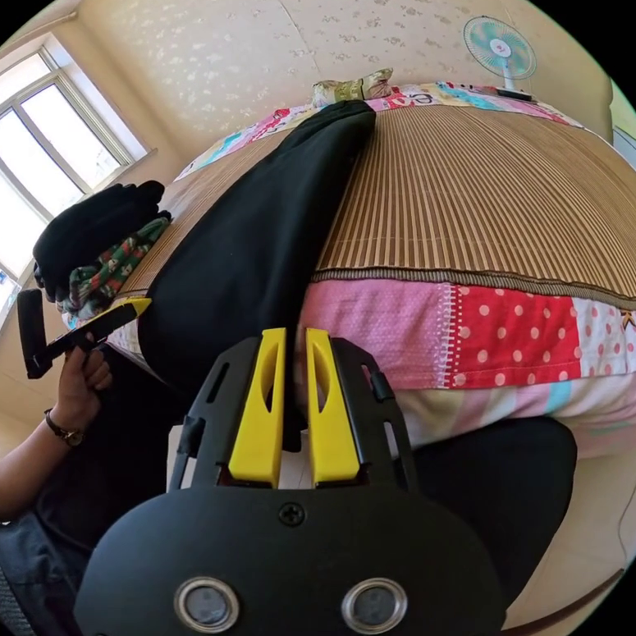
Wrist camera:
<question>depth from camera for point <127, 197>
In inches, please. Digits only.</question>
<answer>19.4</answer>
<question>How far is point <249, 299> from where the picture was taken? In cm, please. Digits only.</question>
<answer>25.8</answer>
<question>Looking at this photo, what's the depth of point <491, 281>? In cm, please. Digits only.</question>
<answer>17.7</answer>
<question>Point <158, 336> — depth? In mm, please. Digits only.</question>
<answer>306</answer>
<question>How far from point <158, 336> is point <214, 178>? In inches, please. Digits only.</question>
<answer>29.5</answer>
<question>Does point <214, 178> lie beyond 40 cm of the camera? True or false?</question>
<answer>True</answer>
